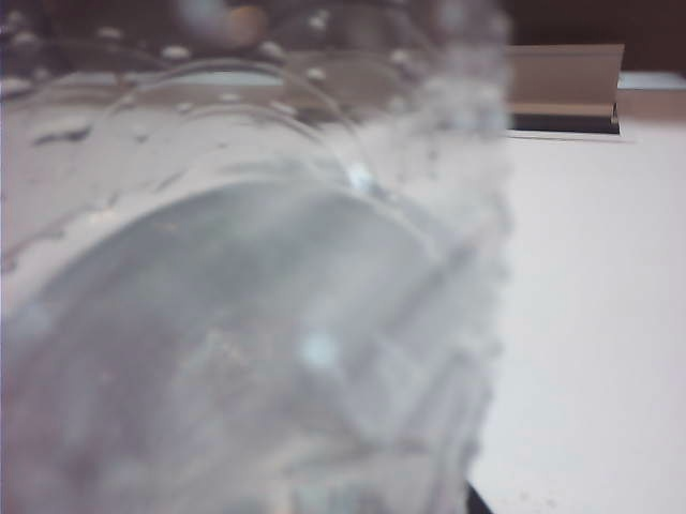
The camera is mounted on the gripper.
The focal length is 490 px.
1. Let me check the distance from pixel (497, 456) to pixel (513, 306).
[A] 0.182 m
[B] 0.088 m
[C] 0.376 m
B
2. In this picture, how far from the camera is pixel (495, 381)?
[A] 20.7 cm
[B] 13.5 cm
A
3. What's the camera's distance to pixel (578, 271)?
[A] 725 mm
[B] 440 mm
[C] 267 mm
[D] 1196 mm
C
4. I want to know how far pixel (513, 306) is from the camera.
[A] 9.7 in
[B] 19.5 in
A
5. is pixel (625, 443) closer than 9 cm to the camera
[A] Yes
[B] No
B
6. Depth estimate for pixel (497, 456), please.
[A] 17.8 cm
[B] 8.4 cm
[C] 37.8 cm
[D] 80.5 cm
A
